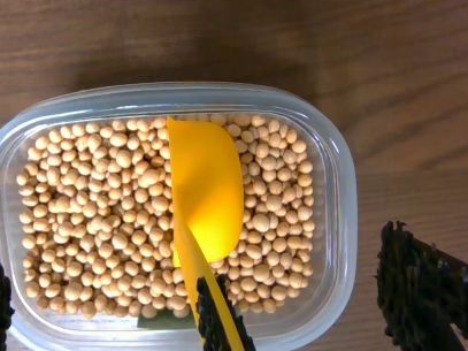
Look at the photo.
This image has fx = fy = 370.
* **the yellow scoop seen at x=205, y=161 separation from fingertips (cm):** 6
